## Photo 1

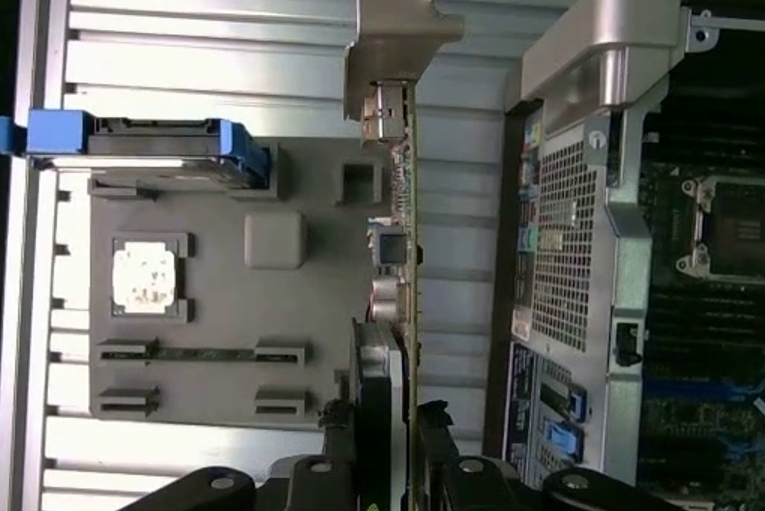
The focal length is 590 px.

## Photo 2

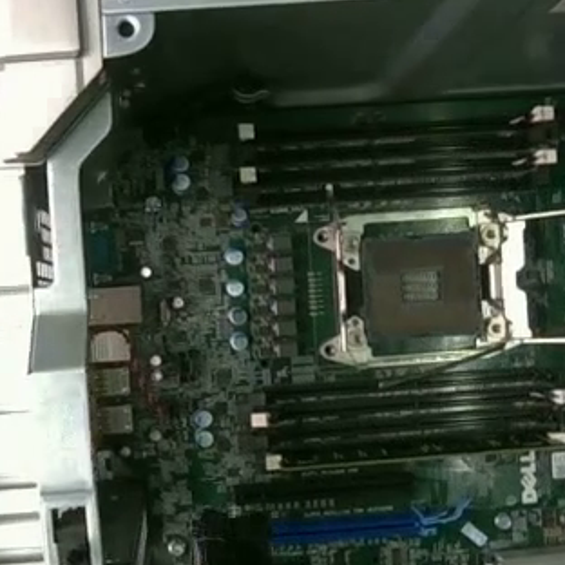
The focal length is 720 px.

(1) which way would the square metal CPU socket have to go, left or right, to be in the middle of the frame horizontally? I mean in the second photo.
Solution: left
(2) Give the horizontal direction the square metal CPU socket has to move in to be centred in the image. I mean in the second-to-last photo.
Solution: right
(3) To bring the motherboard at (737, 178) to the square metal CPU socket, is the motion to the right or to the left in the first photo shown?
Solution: left
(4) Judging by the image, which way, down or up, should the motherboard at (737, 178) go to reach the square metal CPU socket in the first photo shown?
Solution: down
